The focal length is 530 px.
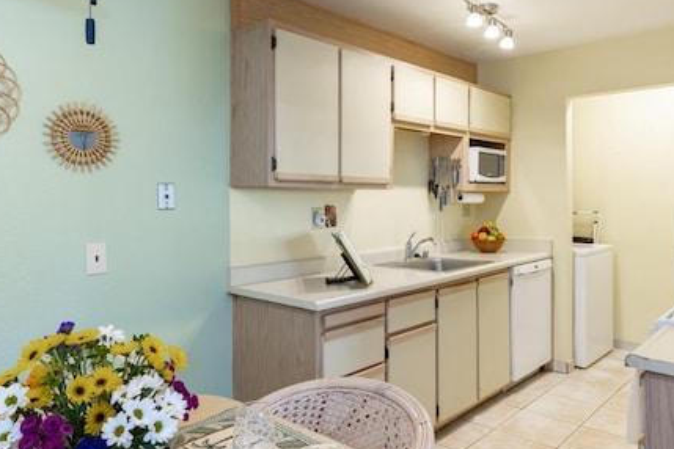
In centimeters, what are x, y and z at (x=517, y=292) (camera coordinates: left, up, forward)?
(-120, -45, 348)

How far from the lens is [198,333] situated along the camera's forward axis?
2.48m

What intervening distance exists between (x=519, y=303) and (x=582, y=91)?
156cm

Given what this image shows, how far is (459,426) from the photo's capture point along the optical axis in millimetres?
3059

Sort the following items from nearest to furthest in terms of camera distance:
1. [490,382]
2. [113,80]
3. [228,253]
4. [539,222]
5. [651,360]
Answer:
[651,360] < [113,80] < [228,253] < [490,382] < [539,222]

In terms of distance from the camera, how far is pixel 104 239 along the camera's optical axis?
215 cm

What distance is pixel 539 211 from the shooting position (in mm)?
3896

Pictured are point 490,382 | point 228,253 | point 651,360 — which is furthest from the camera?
point 490,382

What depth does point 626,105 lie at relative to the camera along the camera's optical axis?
4.24 meters

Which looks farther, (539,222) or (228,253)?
(539,222)

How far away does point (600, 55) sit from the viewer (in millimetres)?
3512

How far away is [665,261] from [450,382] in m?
2.36

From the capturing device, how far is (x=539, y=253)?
12.6ft

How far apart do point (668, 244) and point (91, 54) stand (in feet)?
13.7

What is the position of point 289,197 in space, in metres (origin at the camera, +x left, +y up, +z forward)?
(0.25, 0.15, 2.85)

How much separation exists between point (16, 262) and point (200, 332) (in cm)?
84

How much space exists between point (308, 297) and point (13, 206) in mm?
1154

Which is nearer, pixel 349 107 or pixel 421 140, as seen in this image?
pixel 349 107

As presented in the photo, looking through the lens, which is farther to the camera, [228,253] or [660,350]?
[228,253]

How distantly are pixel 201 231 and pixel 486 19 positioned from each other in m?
2.03

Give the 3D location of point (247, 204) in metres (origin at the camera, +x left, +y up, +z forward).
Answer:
(0.44, 0.10, 2.64)

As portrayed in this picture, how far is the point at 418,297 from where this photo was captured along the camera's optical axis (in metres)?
2.69

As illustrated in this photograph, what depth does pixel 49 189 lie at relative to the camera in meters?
1.99
